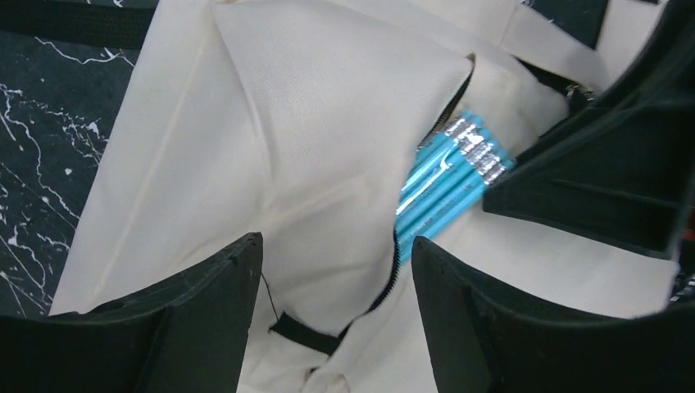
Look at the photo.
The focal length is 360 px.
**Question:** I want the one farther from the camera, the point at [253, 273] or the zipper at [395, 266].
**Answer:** zipper at [395, 266]

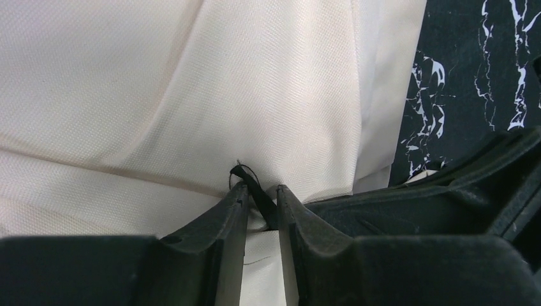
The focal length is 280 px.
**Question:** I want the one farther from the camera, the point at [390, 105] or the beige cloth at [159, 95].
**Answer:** point at [390, 105]

